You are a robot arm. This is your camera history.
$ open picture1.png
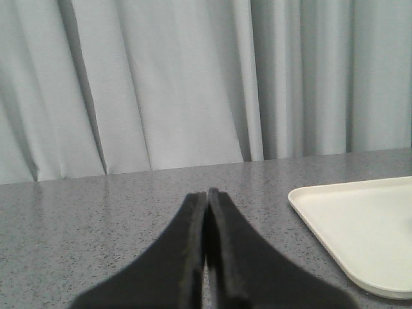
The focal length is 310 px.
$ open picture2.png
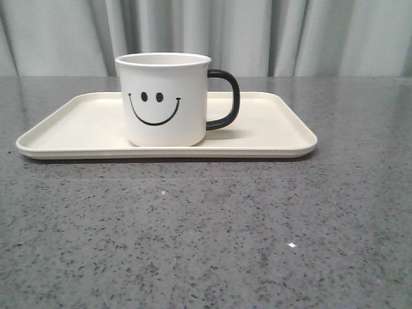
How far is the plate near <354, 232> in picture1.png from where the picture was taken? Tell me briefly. 34.2 centimetres from the camera.
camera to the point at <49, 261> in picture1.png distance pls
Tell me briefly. Estimated at 34.5 centimetres.
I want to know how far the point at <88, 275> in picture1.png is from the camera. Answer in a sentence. It's roughly 31.0 centimetres from the lens.
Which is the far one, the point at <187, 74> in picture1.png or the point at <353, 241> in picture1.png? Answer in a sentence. The point at <187, 74> in picture1.png is more distant.
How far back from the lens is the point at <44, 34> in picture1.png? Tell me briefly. Around 57.2 centimetres.
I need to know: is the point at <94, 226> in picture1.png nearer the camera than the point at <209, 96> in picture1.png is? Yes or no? yes
